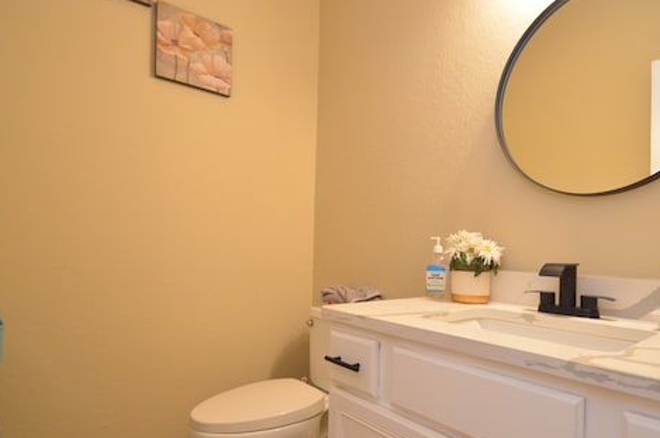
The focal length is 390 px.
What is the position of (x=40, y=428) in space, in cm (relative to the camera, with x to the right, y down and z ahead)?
(-101, 75, 150)

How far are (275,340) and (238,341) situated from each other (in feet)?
0.62

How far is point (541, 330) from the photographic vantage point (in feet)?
3.25

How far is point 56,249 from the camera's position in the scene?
1.56 metres

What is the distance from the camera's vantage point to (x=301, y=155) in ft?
7.06

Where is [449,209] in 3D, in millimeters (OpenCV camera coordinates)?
(461, -36, 1463)

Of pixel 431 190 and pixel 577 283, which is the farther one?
pixel 431 190

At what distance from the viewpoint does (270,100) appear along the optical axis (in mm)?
2060

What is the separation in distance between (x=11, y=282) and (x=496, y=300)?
5.42 ft

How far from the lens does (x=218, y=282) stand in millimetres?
1878

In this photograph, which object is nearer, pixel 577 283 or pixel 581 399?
pixel 581 399

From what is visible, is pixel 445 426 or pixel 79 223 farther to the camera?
pixel 79 223

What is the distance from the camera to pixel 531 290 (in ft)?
3.81

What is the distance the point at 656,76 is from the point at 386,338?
0.97 metres

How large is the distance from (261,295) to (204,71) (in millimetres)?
1056

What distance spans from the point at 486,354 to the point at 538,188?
712 millimetres

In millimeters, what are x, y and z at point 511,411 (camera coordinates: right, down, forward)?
(323, 343, 653)

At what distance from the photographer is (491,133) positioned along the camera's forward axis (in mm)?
1334

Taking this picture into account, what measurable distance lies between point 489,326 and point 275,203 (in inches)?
49.8

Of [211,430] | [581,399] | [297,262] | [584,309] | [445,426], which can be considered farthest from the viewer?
[297,262]

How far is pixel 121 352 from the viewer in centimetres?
166

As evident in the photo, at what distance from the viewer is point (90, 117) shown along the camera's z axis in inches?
64.2

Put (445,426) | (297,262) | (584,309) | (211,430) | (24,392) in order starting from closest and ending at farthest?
(445,426) → (584,309) → (211,430) → (24,392) → (297,262)
